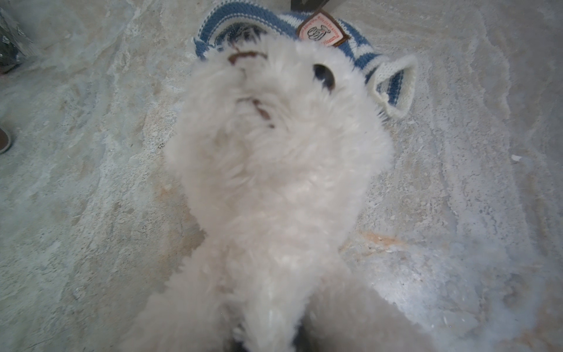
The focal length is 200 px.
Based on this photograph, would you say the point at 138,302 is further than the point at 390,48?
No

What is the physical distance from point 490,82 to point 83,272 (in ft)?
1.243

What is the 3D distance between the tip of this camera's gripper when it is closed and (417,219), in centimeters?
12.6

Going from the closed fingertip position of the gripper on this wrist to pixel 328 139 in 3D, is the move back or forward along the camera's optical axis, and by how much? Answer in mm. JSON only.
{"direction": "back", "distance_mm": 28}

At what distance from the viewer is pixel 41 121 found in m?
0.200

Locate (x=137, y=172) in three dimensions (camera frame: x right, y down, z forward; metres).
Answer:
(-0.119, -0.013, 0.175)

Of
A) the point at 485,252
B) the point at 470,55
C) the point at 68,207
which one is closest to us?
the point at 485,252

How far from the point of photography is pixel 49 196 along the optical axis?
17.2 cm

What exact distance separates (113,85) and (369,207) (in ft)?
0.911

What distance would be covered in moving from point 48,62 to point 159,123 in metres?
0.174

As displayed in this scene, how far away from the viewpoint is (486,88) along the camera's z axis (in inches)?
7.12

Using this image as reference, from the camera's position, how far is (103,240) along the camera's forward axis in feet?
0.514

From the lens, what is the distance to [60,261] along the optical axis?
0.153m

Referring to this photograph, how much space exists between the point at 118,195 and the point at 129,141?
0.050 m

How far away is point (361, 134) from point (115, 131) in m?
0.221

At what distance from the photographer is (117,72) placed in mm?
216

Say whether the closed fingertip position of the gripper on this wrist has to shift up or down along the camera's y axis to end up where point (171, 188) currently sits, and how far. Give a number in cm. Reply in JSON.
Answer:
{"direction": "up", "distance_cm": 5.0}

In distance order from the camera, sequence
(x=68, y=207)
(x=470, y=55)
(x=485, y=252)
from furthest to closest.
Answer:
(x=470, y=55)
(x=68, y=207)
(x=485, y=252)

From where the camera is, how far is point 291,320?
63 millimetres

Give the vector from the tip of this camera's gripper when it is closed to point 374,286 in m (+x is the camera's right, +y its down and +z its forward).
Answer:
(0.072, 0.012, 0.040)

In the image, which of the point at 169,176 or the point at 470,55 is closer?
the point at 169,176

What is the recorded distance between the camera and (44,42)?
242 mm

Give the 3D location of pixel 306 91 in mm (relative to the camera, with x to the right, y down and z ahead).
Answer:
(11, -29, 65)

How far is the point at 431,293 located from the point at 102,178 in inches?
10.68

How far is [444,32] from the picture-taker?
20.5 cm

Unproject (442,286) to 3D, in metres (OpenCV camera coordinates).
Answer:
(0.116, 0.062, 0.132)

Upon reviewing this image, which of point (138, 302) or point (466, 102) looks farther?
point (466, 102)
